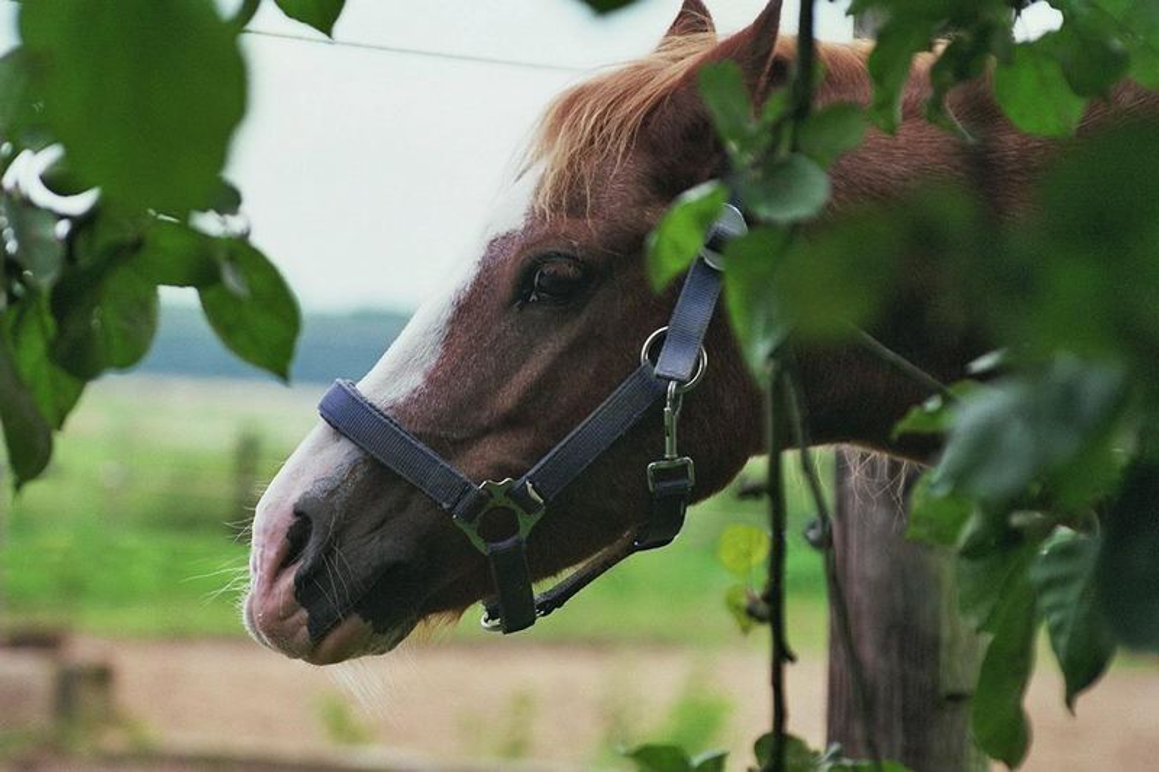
<question>If I'm looking through this camera, how far away is the halter buckle at (507, 501)?</question>
<answer>It's roughly 1.7 metres from the lens.</answer>
<question>How wide does the halter at (565, 454) measure?</question>
<answer>I'd estimate 0.3 metres.</answer>
<question>What's the distance from my viewpoint to the halter at (565, 454)?</question>
<answer>About 1.7 metres.</answer>
<question>With the gripper opened to 0.1 metres, will the halter buckle at (507, 501) fit between the fingers?</question>
<answer>Yes.</answer>
